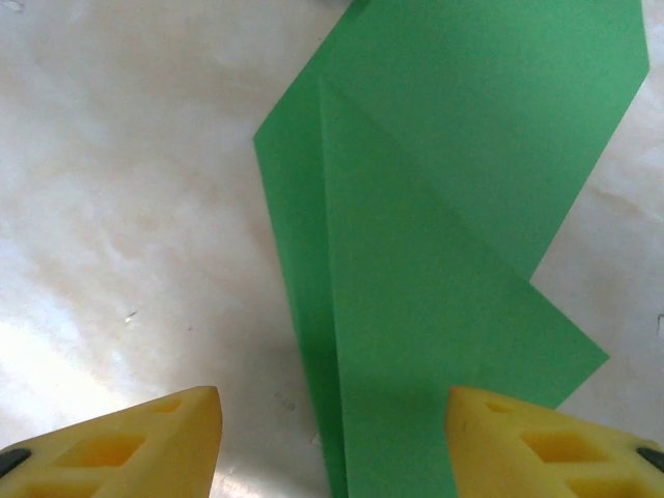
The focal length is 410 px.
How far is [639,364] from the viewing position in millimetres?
138

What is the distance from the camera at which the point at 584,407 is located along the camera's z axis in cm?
13.4

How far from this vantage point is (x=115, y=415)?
7.6cm

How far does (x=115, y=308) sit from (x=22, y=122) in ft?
0.19

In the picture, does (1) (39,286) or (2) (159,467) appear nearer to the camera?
(2) (159,467)

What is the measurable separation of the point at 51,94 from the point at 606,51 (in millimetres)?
178

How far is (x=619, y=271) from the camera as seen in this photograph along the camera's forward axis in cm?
13.8

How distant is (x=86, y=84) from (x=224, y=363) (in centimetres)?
9.0

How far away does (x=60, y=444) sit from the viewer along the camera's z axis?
0.216 feet

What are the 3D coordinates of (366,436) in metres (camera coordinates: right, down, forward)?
(0.010, 0.051, 0.113)

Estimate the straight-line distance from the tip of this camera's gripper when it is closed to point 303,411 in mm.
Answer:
31

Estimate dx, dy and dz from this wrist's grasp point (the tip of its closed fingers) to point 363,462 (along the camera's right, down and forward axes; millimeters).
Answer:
(8, 23, 20)

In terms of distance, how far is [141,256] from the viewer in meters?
0.12

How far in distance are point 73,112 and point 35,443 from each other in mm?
90

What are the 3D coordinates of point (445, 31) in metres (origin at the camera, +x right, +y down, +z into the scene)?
(0.036, -0.071, 0.130)

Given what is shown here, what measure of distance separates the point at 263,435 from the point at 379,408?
35mm

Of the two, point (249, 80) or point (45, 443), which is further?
point (249, 80)

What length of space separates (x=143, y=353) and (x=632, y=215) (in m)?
0.17

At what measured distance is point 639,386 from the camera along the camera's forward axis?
137mm

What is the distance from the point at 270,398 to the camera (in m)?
0.12

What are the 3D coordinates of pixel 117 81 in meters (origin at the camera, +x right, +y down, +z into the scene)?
(-0.062, -0.050, 0.118)

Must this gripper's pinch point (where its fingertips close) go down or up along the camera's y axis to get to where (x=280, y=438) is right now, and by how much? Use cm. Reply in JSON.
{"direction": "down", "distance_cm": 1.9}

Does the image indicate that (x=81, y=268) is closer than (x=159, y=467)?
No

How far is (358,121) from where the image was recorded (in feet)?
0.41

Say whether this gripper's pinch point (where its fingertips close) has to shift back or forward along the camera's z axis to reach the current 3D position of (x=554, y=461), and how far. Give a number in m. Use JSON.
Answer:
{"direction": "back", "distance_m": 0.021}
